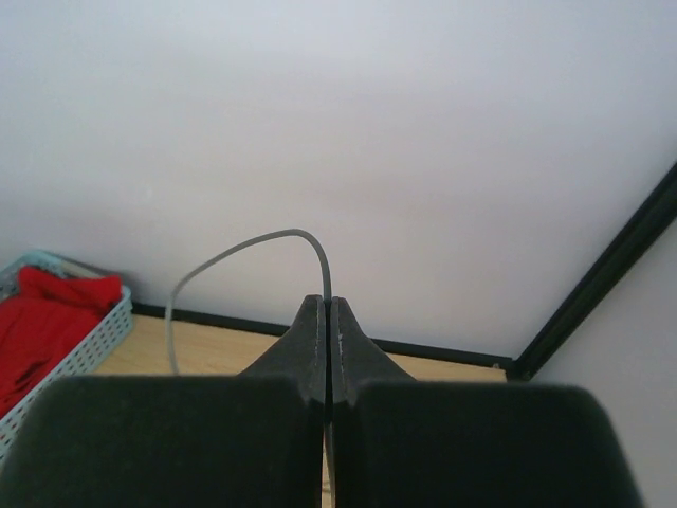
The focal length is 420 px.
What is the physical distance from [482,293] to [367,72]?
0.385m

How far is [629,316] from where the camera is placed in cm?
53.4

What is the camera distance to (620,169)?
0.479 metres

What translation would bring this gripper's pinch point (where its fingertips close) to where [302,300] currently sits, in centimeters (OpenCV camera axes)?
(-3.7, 6.1, 55.2)

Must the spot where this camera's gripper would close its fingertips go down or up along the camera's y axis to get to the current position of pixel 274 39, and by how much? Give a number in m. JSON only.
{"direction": "up", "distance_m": 0.238}

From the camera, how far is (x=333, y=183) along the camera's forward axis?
536 millimetres

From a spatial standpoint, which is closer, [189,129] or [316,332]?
[316,332]

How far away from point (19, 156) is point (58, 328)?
9.71 inches

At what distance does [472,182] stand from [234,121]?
29.9 cm

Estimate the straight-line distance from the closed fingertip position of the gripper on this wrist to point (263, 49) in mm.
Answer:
372

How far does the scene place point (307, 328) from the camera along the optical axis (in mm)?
108

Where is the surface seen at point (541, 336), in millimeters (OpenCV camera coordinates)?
(365, 141, 689)

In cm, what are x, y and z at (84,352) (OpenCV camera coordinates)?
(-34.3, 14.3, 59.1)

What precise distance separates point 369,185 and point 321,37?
18.4cm

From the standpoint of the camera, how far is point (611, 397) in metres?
0.540

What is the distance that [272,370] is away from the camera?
0.081 meters

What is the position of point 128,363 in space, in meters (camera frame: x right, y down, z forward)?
(-0.309, 0.174, 0.650)

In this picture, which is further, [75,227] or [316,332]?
[75,227]

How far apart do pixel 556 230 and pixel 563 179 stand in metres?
0.081

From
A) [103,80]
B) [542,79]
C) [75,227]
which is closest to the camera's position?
[542,79]

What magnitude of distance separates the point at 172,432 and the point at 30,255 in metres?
0.798

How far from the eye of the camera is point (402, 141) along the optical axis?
485 mm

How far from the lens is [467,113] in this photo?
1.494 feet

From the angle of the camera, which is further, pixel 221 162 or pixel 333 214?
pixel 333 214

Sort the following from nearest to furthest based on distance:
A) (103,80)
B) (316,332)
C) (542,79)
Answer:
1. (316,332)
2. (542,79)
3. (103,80)

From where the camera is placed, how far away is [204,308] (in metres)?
0.743

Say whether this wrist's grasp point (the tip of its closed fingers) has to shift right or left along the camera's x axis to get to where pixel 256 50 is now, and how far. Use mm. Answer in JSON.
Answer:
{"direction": "left", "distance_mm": 67}
